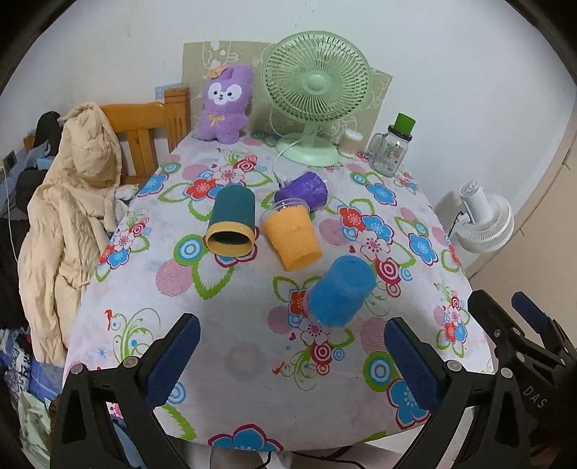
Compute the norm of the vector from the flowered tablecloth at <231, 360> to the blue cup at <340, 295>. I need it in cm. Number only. 14.4
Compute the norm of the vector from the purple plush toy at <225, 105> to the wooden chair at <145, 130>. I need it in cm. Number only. 30.7
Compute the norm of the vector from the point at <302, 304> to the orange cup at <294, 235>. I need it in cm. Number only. 9.1
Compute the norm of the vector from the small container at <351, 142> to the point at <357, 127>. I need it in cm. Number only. 9.2
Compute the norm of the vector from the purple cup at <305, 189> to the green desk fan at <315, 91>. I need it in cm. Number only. 20.6
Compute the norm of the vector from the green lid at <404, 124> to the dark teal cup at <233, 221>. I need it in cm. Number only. 50.4
